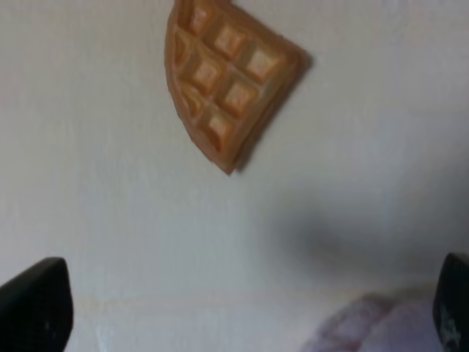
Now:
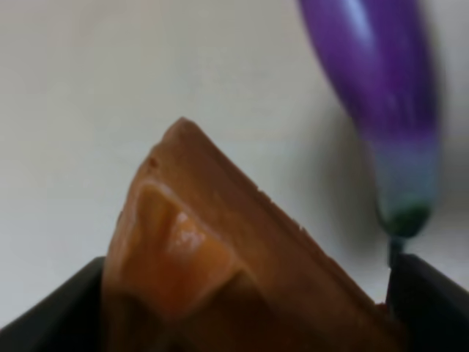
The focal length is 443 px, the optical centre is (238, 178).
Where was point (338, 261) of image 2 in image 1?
out of view
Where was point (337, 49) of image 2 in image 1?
out of view
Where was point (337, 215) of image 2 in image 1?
out of view
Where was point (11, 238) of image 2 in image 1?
[202, 182]
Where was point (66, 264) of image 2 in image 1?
[248, 213]
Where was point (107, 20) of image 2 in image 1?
out of view
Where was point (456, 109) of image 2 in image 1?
out of view
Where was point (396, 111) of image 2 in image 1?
out of view
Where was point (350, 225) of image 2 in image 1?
out of view
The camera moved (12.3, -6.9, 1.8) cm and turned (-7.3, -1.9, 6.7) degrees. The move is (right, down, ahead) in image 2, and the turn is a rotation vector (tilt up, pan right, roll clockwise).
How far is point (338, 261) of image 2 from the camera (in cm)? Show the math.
Same point in image 1: out of view, so can't triangulate
Depth ≈ 26.5 cm
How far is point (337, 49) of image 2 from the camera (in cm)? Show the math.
Same point in image 1: out of view, so can't triangulate
Depth ≈ 20.0 cm
